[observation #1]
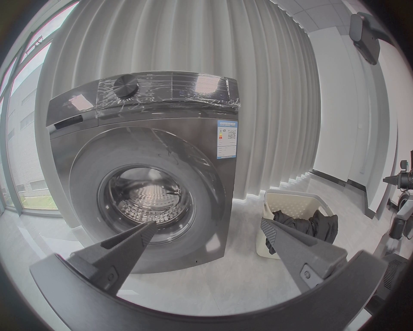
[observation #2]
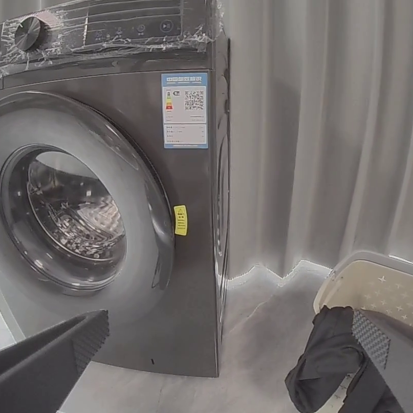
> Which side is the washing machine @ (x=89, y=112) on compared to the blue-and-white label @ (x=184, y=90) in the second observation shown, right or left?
left
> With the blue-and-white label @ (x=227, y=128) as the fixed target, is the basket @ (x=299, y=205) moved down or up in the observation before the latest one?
up
